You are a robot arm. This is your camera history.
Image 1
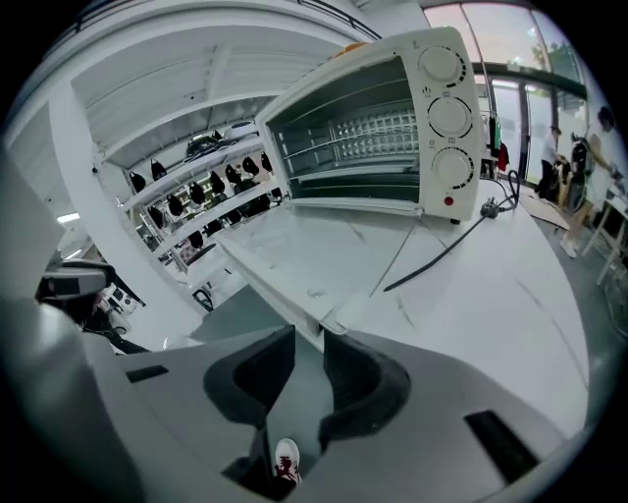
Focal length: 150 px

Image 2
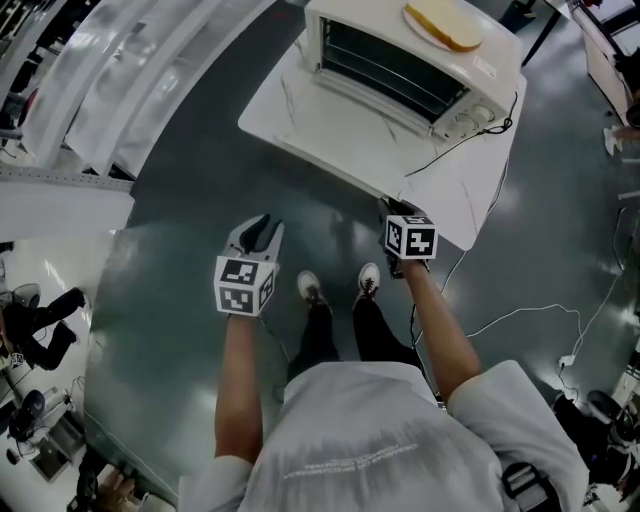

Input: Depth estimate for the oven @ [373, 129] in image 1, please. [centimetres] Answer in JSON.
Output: {"estimate_cm": 32.6}
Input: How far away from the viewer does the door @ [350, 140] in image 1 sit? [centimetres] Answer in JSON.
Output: {"estimate_cm": 39.6}
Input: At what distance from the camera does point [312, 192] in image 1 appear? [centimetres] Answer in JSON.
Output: {"estimate_cm": 37.2}
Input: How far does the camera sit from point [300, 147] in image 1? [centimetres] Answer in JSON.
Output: {"estimate_cm": 35.9}
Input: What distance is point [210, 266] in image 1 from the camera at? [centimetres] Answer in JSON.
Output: {"estimate_cm": 122.4}
